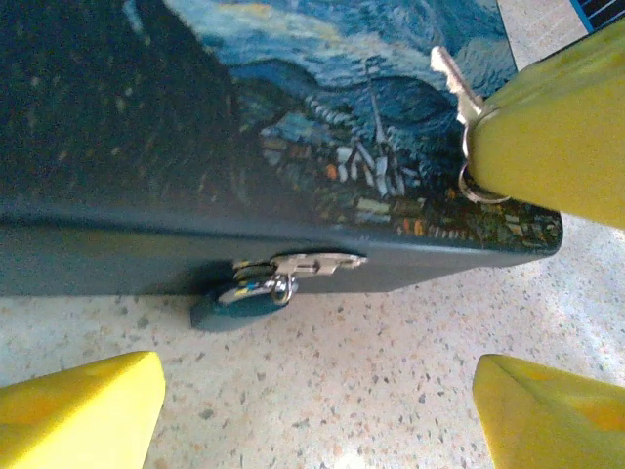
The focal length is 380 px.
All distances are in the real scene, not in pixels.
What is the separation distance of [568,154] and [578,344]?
0.219 meters

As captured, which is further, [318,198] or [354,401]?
[354,401]

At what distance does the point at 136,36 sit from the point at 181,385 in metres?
0.099

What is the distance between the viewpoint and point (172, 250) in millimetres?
65

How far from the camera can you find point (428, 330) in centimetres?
17.7

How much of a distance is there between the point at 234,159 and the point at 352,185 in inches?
0.98

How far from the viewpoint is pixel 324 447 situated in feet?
0.445

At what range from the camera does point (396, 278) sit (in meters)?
0.140

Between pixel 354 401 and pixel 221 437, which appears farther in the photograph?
pixel 354 401

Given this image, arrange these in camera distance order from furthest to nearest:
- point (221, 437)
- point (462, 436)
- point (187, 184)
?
point (462, 436) > point (221, 437) > point (187, 184)

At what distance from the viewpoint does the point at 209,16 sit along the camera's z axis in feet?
0.237

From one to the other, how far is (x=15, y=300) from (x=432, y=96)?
0.128 meters

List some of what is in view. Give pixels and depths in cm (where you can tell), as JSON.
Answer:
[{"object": "padlock", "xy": [245, 292]}, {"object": "key", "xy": [450, 80], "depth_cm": 8.2}, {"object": "dark blue tin", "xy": [118, 128], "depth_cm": 5.7}, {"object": "silver hasp", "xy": [317, 263], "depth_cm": 8.1}]

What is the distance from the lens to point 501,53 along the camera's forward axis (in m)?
0.133

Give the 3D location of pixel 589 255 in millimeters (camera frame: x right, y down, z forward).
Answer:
(207, 16, 281)

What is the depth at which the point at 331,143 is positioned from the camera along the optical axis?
0.258 ft

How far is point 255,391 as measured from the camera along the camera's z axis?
0.426 ft

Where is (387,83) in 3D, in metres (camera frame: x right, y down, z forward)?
(0.019, -0.037, 0.094)
